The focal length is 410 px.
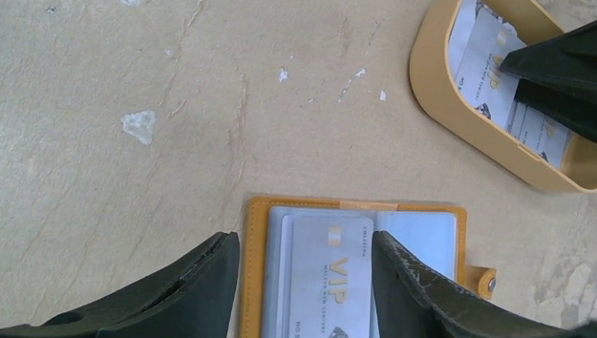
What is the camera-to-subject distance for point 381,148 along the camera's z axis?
10.62 inches

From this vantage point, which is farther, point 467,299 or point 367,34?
point 367,34

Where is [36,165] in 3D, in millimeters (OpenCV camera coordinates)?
(-120, -2, 196)

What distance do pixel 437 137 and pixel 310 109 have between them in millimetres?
101

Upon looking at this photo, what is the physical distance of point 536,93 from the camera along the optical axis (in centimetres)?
29.0

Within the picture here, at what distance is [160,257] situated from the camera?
21.4cm

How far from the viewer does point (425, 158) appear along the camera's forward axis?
284mm

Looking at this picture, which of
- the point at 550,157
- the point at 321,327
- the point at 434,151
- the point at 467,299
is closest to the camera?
the point at 467,299

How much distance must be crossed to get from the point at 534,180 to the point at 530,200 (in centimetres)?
2.8

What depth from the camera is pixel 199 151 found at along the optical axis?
224 mm

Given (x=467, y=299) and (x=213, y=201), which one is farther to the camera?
(x=213, y=201)

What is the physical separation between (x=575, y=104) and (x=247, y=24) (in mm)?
230

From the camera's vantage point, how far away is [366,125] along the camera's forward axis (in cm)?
26.6

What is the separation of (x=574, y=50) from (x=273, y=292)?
0.237 metres

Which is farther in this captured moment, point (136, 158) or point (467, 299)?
point (136, 158)

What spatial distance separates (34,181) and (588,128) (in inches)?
13.09

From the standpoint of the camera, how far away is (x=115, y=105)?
0.689ft

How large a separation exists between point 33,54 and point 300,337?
194mm

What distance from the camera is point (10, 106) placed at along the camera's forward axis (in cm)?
19.3

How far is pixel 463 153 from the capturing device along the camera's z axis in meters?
0.298

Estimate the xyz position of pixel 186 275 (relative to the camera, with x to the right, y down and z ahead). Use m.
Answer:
(-0.026, 0.025, 0.099)

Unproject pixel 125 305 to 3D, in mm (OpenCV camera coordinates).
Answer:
(-34, 26, 82)

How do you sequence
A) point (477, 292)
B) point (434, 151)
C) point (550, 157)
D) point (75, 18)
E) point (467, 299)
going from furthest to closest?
point (550, 157), point (434, 151), point (477, 292), point (75, 18), point (467, 299)
